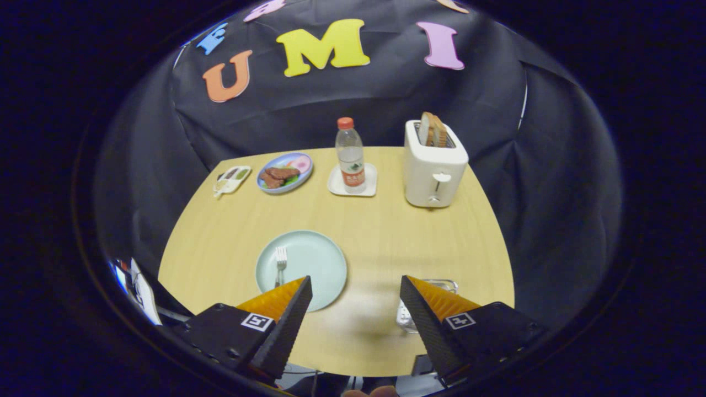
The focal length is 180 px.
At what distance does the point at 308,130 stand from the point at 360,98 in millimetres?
274

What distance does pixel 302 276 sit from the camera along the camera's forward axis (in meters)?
0.321

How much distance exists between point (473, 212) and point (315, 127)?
0.684 meters

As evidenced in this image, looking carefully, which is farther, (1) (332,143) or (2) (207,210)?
(1) (332,143)

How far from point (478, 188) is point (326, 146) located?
0.642 meters

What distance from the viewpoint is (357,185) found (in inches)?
17.96

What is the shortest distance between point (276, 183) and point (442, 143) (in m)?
0.466

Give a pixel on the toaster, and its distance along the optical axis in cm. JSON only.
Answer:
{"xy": [434, 165], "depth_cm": 31.6}

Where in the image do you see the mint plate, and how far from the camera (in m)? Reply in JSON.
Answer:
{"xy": [320, 259], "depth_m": 0.348}

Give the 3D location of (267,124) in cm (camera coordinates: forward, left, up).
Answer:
(65.7, 41.3, 39.9)

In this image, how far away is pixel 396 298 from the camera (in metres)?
0.278

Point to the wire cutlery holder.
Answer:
(408, 317)

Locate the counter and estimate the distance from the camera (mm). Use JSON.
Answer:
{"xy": [386, 231], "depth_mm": 390}

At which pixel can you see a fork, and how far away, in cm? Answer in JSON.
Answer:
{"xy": [281, 264], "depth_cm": 33.7}

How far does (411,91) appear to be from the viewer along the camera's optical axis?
52.3cm

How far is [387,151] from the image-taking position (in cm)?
63.0

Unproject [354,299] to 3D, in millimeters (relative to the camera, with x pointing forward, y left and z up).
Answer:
(283, 7, -210)

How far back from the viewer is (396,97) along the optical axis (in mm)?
551

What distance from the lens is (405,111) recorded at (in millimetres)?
598

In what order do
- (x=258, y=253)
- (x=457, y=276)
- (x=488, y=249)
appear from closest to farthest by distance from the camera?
(x=457, y=276)
(x=488, y=249)
(x=258, y=253)

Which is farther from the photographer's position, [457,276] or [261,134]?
[261,134]

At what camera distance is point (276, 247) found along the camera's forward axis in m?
0.358
